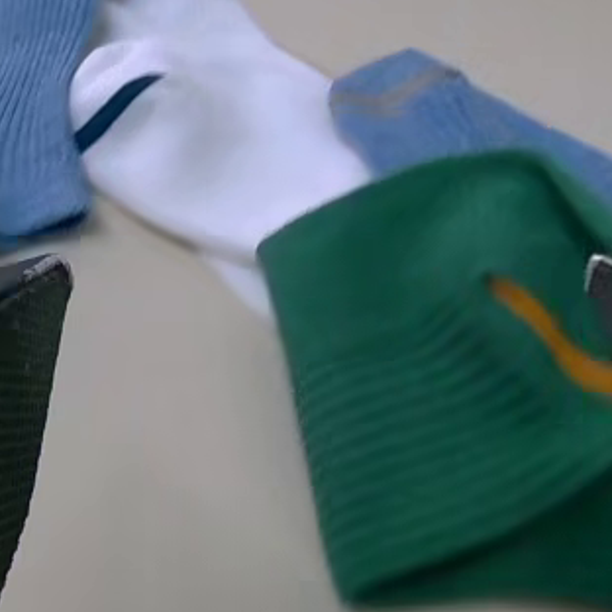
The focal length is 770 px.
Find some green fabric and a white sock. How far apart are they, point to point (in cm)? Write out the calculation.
Green fabric: pixel (475, 477), depth ≈ 14.1 cm
White sock: pixel (226, 150), depth ≈ 22.6 cm
Offset in the image plane ≈ 8.4 cm
Depth offset = 22.6 - 14.1 = 8.5 cm
Total distance = √(offset in the image plane² + depth offset²) = √(8.4² + 8.5²) = 12.0 cm
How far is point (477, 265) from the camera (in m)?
0.164
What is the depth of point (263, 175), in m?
0.219
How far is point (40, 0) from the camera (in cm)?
26.5
